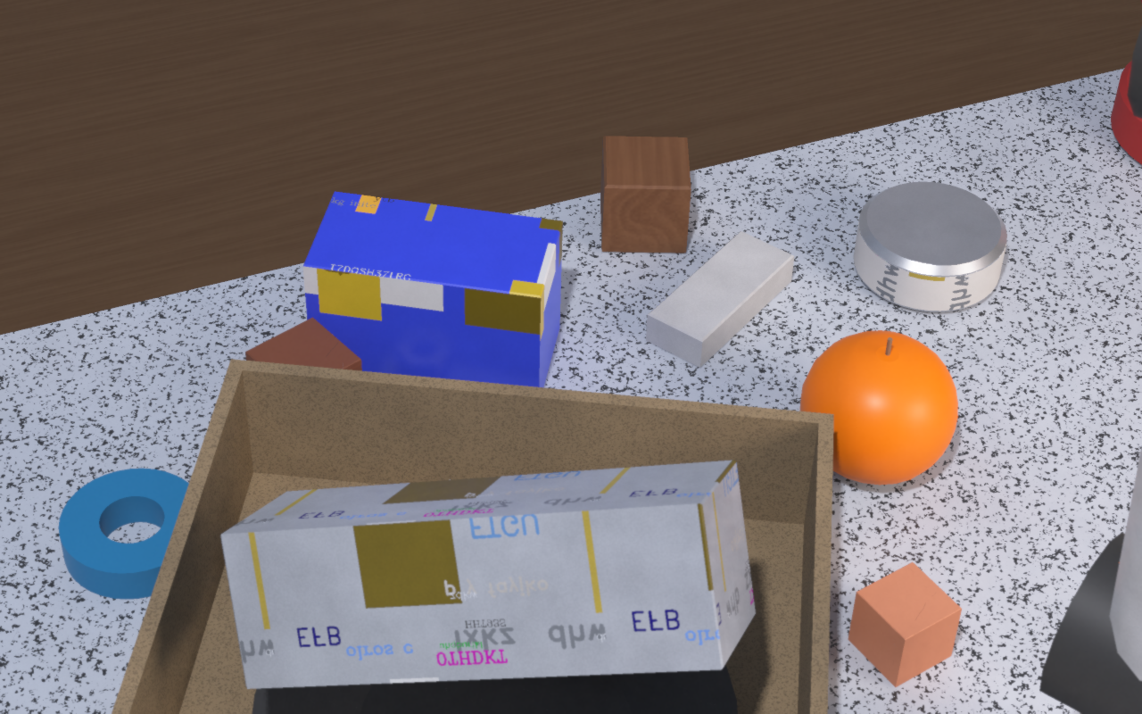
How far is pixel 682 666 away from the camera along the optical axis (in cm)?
84.5

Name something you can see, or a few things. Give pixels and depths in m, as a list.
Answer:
- box (493, 577): 0.859 m

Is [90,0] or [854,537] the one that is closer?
[854,537]

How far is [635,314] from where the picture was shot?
47.14 inches

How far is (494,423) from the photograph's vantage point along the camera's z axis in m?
1.051

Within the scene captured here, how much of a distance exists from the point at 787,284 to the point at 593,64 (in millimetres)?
1562

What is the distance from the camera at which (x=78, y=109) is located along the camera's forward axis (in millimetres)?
2640

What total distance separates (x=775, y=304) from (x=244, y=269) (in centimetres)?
130.9

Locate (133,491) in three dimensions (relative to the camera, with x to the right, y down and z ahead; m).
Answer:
(-0.220, 0.067, 1.059)

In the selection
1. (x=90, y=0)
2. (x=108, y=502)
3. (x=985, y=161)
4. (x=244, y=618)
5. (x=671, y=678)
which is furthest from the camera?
(x=90, y=0)

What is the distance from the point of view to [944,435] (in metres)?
1.068

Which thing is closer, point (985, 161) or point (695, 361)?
point (695, 361)

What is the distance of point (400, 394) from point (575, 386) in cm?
13.8

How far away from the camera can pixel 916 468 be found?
107.0 cm

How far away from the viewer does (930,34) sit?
281.2 centimetres

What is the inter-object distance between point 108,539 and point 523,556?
0.903 feet

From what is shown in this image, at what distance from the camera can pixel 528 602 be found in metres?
0.858

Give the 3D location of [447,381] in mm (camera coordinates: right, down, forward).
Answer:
(-61, 12, 1042)
